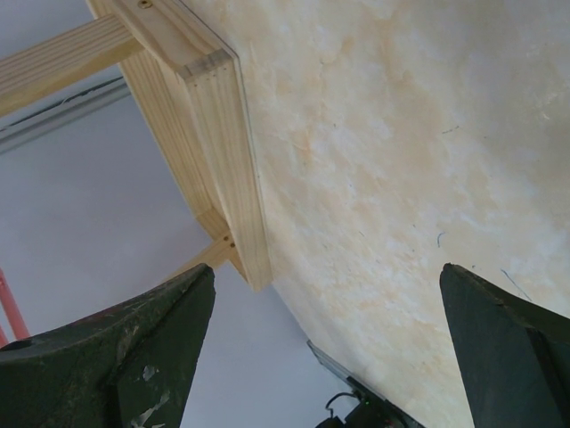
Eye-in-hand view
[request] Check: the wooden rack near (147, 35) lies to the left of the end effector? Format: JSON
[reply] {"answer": true}
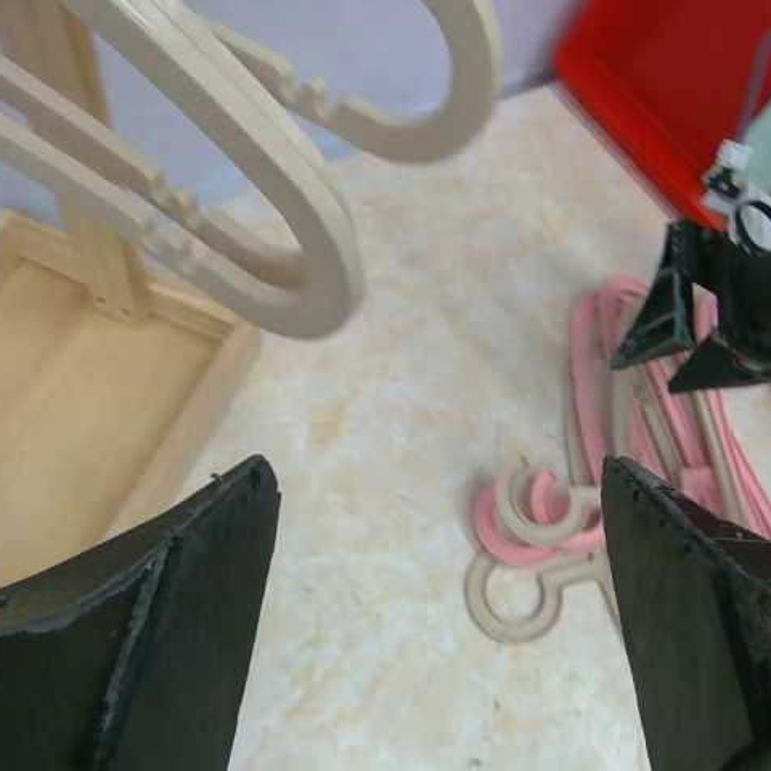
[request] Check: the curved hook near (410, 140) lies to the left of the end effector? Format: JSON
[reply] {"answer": true}
